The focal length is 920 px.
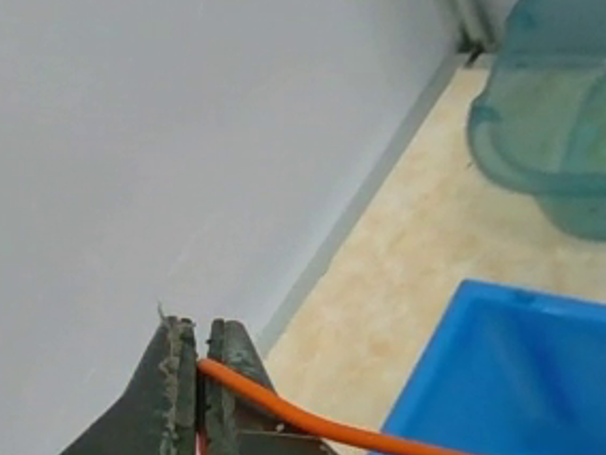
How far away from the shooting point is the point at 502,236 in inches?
26.17

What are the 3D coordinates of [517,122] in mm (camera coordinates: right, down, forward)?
(145, -72, 654)

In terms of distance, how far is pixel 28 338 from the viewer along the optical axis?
561mm

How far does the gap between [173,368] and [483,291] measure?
1.257 feet

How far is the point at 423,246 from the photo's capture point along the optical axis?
68.8 centimetres

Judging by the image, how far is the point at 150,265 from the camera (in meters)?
0.628

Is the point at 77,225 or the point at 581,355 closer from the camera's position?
the point at 581,355

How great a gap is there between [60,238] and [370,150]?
1.021ft

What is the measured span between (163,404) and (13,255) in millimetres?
469

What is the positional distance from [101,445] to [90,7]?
0.508 meters

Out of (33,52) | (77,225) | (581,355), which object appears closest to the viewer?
(581,355)

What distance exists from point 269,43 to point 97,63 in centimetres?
15.8

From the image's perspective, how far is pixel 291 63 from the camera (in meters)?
0.704

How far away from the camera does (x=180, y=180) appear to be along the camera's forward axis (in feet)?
2.093

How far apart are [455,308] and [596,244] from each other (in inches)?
7.09

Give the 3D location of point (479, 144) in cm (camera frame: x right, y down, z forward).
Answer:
(11.1, -5.4, 60.9)

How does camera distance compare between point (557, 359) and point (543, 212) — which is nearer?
point (557, 359)

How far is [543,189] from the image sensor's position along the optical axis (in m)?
0.566

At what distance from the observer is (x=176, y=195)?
637 mm

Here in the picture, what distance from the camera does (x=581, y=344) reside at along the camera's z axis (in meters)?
0.467

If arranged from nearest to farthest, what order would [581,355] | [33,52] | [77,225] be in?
[581,355] → [33,52] → [77,225]

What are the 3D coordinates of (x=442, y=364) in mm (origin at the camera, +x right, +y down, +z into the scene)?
(68, 68, 469)

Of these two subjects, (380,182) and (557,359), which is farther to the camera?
(380,182)
